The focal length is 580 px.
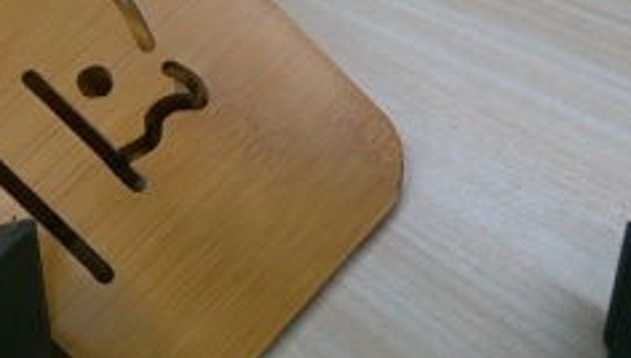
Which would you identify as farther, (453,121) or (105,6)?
(453,121)

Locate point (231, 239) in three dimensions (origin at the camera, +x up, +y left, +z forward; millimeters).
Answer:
(-10, 13, 91)

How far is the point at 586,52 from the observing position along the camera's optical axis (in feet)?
0.430

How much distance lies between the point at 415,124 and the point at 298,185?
0.139 ft

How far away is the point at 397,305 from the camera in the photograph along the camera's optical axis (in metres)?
0.107

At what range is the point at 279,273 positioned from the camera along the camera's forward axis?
0.092 meters

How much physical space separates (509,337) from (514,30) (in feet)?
0.234

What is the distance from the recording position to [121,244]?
0.086m

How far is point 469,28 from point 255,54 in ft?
0.210

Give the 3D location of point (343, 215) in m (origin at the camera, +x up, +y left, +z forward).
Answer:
(-0.006, -0.004, 0.097)

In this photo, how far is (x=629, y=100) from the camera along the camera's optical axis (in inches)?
4.86

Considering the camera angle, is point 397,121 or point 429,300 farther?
point 397,121

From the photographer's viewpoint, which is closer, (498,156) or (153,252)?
(153,252)

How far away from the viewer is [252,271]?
0.091 metres

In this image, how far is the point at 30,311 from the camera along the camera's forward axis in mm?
74

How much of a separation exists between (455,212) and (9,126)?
81mm

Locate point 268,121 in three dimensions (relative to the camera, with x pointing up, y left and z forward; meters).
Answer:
(0.009, 0.008, 0.095)

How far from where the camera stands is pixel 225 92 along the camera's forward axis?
0.309 ft

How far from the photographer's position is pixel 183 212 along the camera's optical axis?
0.089 m

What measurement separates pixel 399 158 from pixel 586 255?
0.129 ft
